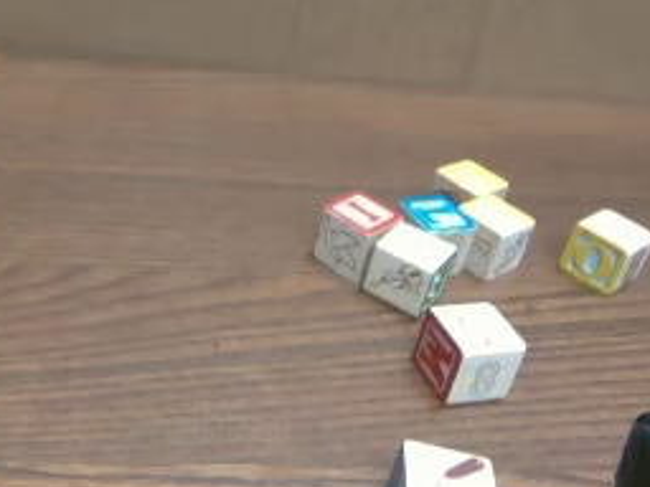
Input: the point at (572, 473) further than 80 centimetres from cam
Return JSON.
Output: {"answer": false}
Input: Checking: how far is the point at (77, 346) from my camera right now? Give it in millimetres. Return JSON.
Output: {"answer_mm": 343}
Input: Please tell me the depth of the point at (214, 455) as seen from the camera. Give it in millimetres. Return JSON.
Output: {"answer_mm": 314}
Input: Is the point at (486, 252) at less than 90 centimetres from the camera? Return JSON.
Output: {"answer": true}
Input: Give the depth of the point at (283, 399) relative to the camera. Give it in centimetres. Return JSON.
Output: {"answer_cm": 35}
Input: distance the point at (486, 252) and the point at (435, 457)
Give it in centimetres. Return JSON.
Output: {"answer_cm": 16}
